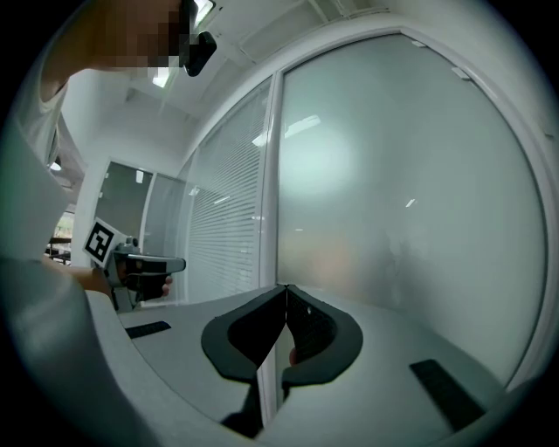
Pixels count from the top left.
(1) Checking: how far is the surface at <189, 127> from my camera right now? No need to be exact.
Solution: 77 inches
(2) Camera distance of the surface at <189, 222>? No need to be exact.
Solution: 37 inches
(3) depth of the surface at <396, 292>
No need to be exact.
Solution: 9 inches
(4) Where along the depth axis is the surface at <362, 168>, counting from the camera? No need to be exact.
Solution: 12 inches
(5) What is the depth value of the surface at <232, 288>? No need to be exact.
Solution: 20 inches
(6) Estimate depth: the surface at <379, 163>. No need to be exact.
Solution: 11 inches
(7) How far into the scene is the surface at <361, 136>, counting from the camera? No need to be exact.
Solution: 13 inches
